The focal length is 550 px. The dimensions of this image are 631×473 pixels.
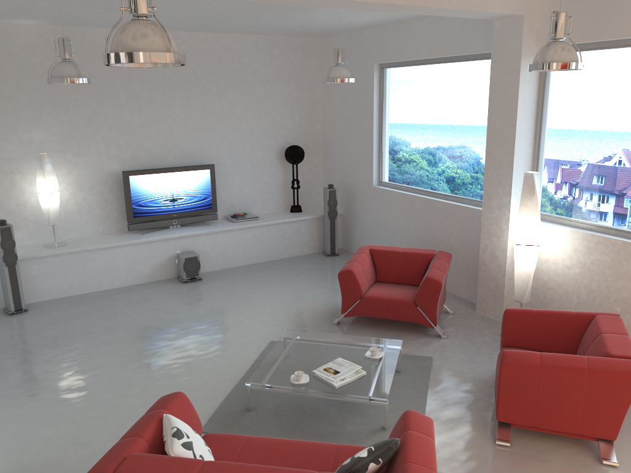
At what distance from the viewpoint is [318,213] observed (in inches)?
361

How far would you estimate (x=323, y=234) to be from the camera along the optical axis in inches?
363

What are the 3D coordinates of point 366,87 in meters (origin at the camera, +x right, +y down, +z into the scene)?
(0.77, -2.23, 8.20)

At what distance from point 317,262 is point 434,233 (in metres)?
2.10

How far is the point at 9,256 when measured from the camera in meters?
6.59

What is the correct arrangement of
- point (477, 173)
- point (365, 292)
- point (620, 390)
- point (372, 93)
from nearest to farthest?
1. point (620, 390)
2. point (365, 292)
3. point (477, 173)
4. point (372, 93)

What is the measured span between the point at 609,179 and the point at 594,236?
57 cm

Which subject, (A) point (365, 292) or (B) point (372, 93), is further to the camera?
(B) point (372, 93)

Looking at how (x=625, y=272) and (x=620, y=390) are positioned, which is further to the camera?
(x=625, y=272)

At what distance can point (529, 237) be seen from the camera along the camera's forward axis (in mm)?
5499

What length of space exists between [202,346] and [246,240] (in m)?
2.94

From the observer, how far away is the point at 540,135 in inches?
230

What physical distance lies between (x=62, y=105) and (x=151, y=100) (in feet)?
3.91

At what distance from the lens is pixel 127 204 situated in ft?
25.7

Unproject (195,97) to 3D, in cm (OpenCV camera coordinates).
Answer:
(-182, -211, 825)

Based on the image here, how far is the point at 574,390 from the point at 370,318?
9.35 ft

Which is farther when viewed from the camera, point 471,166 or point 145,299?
point 145,299

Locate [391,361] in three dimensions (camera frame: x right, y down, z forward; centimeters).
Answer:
(67, 109, 478)

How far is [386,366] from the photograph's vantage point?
15.4ft

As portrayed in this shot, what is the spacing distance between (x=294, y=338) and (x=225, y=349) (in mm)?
895

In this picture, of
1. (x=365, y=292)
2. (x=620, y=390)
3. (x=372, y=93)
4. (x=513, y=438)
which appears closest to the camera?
(x=620, y=390)

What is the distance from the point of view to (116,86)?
25.2 feet

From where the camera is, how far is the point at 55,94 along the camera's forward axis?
7.32 meters
